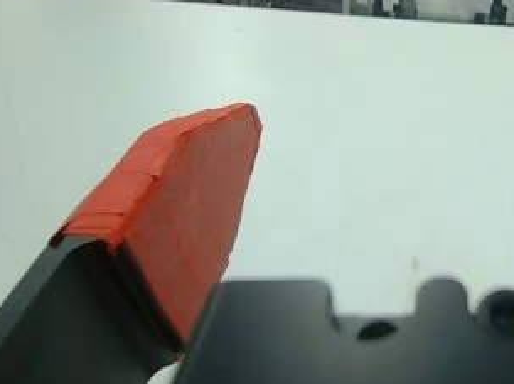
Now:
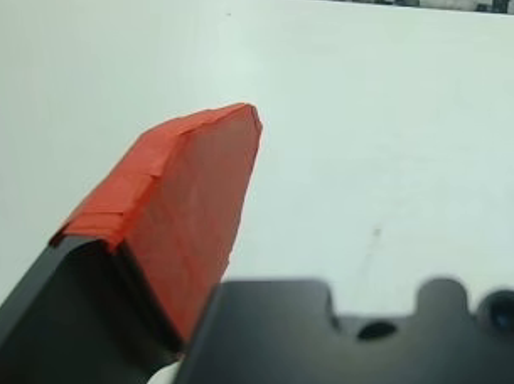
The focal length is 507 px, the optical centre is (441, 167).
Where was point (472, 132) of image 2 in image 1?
[493, 149]
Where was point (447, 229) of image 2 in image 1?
[478, 257]
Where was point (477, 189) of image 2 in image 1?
[505, 212]
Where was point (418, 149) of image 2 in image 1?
[439, 168]
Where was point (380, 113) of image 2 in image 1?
[396, 130]
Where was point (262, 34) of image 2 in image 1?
[268, 48]
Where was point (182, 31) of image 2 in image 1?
[187, 45]
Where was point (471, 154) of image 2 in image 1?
[493, 173]
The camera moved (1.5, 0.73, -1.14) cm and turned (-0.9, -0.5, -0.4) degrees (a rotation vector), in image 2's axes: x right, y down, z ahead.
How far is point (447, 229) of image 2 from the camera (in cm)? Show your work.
In image 1: (478, 257)
Lens distortion: small
Corrected for the turn = (478, 257) rotated by (0.9, 0.5, 0.4) degrees = (482, 249)
Disparity in x = 482 - 447 = 35 px
Pixels from centre = 482 - 441 = 41 px
Depth = (focal length * move right - pixels from centre * move ahead) / disparity = (507 * 1.5 - 41 * (-1.14)) / 35 = (760.5 - (-46.74)) / 35 = 807.24 / 35 = 23.1 cm
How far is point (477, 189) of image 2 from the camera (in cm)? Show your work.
In image 1: (505, 212)
Lens distortion: small
Corrected for the turn = (505, 212) rotated by (0.9, 0.5, 0.4) degrees = (509, 204)
Disparity in x = 509 - 477 = 32 px
Pixels from centre = 509 - 441 = 68 px
Depth = (focal length * move right - pixels from centre * move ahead) / disparity = (507 * 1.5 - 68 * (-1.14)) / 32 = (760.5 - (-77.52)) / 32 = 838.02 / 32 = 26.2 cm
